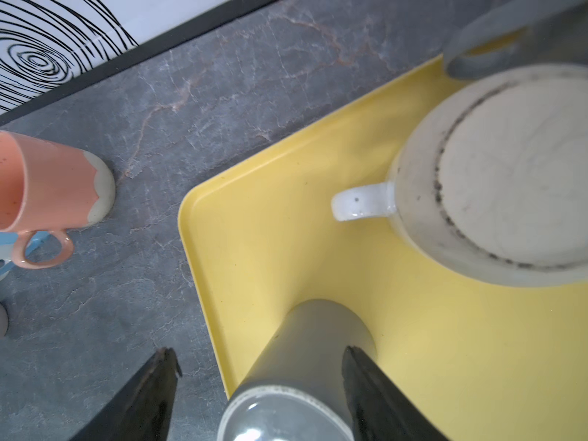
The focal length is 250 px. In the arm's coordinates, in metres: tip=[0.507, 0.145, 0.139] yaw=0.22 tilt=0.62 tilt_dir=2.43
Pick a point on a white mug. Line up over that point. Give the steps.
White mug: at (498, 193)
Going straight down, the gripper lands at: (314, 283)
Offset right in the image ≈ 0.086 m
Offset up in the image ≈ 0.059 m
Image right, in the arm's axes = (cos(yaw), sin(yaw)) = (cos(0.22), sin(0.22)) = (0.976, 0.218)
Image up, in the arm's axes = (-sin(yaw), cos(yaw)) = (-0.218, 0.976)
Move = offset right * image right + offset up * image up = 0.086 * (0.976, 0.218) + 0.059 * (-0.218, 0.976) = (0.071, 0.076) m
Goal = tip + move = (0.507, 0.145) + (0.071, 0.076) = (0.578, 0.221) m
Distance to move = sqrt(0.071^2 + 0.076^2) = 0.104 m
Lined up already (within 0.02 m)? 0.104 >= 0.02, so no
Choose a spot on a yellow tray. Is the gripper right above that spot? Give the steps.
Yellow tray: at (503, 360)
Going straight down, the gripper lands at: (314, 283)
Offset right in the image ≈ 0.125 m
Offset up in the image ≈ -0.038 m
Image right, in the arm's axes = (cos(yaw), sin(yaw)) = (cos(0.22), sin(0.22)) = (0.976, 0.218)
Image up, in the arm's axes = (-sin(yaw), cos(yaw)) = (-0.218, 0.976)
Move = offset right * image right + offset up * image up = 0.125 * (0.976, 0.218) + (-0.038) * (-0.218, 0.976) = (0.130, -0.010) m
Goal = tip + move = (0.507, 0.145) + (0.130, -0.010) = (0.637, 0.135) m
Distance to move = sqrt(0.130^2 + (-0.010)^2) = 0.130 m
Lined up (within 0.02 m)? 0.130 >= 0.02, so no
